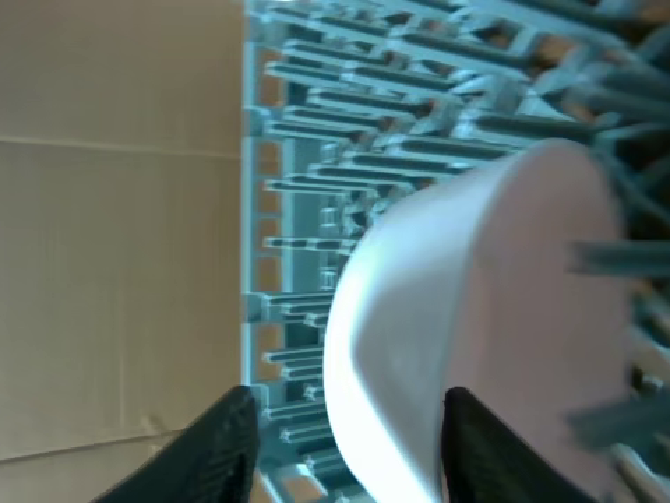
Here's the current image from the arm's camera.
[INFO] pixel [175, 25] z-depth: 0.597 metres.
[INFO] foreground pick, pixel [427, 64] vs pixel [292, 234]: Pixel [427, 64].
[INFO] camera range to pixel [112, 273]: 0.586 metres.
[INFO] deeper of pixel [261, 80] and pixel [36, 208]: Pixel [36, 208].
